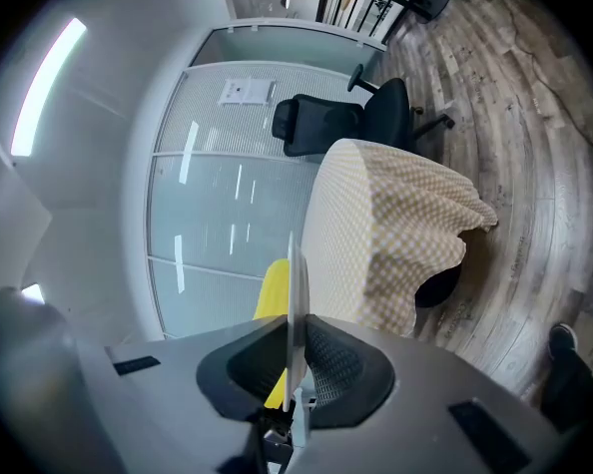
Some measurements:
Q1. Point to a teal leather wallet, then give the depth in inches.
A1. There isn't a teal leather wallet in this view.

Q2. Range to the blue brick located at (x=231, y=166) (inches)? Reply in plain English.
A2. This image doesn't seem to have a blue brick in it.

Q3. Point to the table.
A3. (x=377, y=237)

